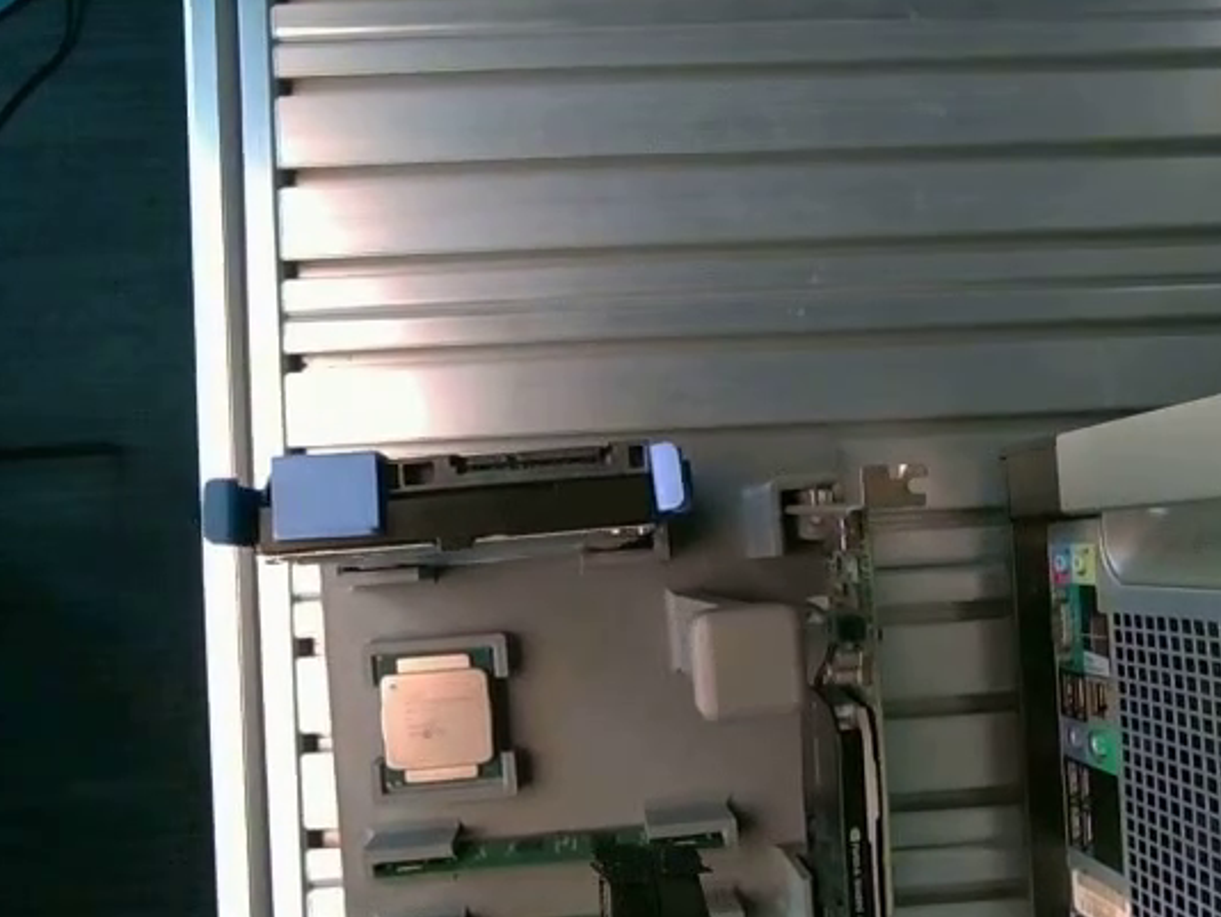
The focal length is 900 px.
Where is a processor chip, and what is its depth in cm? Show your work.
Pixel: (433, 712)
Edge pixels: (382, 729), (489, 720)
Size in the image = sqrt((489 - 382)^2 + (729 - 720)^2) = 107 px
Physical size ≈ 4.2 cm
Depth = focal length * physical size / size in the image = 900 * 4.2 / 107 = 35.3 cm
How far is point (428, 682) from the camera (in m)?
0.35
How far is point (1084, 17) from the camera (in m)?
0.40
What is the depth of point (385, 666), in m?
0.36
